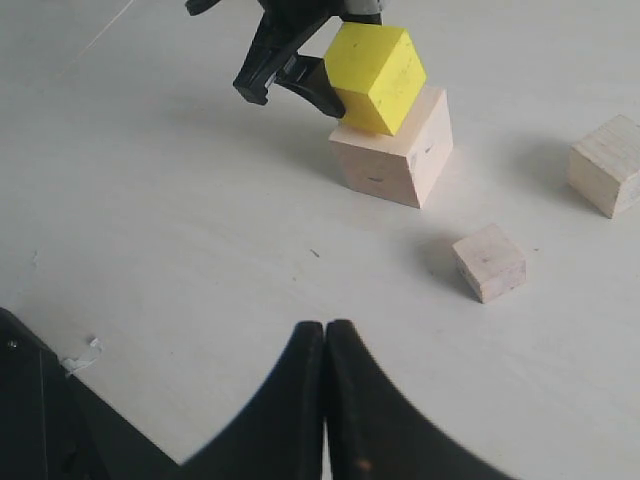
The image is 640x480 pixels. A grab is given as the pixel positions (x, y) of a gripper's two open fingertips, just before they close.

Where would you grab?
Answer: [[455, 288], [524, 251]]

